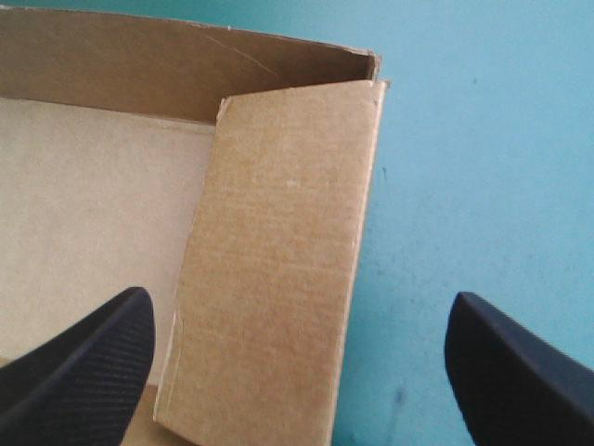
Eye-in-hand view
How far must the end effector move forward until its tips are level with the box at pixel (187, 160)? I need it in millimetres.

200 millimetres

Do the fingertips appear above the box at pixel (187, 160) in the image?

no

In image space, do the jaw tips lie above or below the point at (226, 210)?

below

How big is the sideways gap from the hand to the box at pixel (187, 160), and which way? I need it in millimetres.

left 76 millimetres

